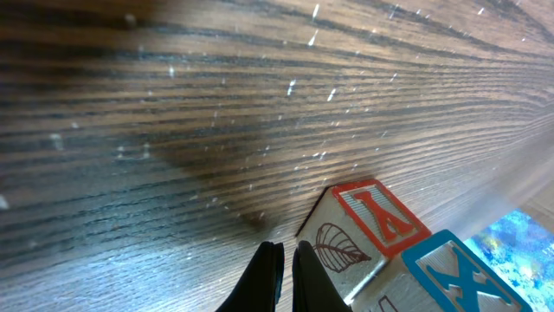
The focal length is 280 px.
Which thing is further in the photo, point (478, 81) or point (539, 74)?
point (539, 74)

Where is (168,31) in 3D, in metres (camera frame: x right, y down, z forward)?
(-0.016, -0.018, 0.041)

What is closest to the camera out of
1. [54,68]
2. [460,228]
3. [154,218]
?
[54,68]

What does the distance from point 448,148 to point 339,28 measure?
11.1 cm

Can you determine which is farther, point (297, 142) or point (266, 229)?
point (266, 229)

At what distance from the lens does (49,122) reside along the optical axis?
41mm

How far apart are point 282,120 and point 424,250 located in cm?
5.9

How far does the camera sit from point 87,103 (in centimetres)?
4.2

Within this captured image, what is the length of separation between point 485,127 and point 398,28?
0.115 meters

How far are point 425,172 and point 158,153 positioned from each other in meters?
0.134

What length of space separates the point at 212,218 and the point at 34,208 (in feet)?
0.126

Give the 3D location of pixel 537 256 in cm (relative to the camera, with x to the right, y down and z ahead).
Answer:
(66.6, 25.4, 71.4)

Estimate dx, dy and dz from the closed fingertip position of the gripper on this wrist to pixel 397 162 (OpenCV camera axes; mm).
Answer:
(51, -31, 21)

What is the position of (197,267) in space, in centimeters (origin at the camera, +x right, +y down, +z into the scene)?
(-2.6, 3.6, 9.1)

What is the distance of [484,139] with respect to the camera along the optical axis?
159 millimetres

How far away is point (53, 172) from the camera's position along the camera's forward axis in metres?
0.046

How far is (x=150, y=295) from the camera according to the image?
0.287ft

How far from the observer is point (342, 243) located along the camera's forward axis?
9.3cm

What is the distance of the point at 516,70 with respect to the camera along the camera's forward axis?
4.57 inches

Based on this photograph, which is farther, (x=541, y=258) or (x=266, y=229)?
(x=541, y=258)

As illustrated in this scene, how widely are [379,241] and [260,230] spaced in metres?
0.038

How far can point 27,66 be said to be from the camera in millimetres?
35

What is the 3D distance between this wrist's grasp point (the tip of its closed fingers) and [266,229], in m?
0.010

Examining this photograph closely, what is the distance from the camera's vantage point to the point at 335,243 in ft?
0.314

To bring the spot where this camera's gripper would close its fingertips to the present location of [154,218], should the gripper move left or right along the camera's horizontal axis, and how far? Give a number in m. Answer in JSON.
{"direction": "left", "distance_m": 0.028}

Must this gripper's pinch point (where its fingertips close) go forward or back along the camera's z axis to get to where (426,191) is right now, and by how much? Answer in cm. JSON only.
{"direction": "forward", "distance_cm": 7.4}

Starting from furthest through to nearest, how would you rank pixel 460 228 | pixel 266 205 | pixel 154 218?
pixel 460 228
pixel 266 205
pixel 154 218
